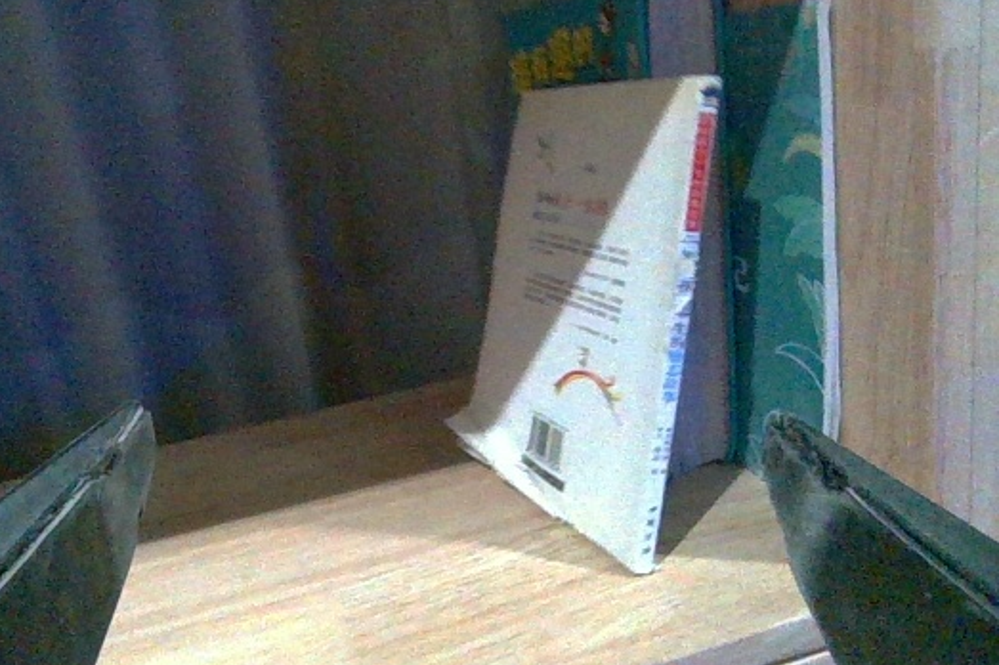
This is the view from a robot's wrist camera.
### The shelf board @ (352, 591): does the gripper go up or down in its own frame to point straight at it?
Down

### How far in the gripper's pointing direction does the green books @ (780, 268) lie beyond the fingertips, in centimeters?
20.9 centimeters

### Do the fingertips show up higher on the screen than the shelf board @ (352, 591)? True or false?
True

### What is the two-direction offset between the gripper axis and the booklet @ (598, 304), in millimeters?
Right: 87 millimeters, down: 113 millimeters

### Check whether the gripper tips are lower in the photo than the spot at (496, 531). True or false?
False

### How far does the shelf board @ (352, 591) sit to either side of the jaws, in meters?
Left: 0.024 meters

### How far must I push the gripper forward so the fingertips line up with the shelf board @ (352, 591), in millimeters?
150 millimeters

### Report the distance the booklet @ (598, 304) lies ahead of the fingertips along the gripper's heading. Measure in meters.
0.213 meters

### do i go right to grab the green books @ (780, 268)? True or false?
True

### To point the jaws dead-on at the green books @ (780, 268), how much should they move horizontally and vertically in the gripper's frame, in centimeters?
Right: 16.2 centimeters, down: 9.2 centimeters

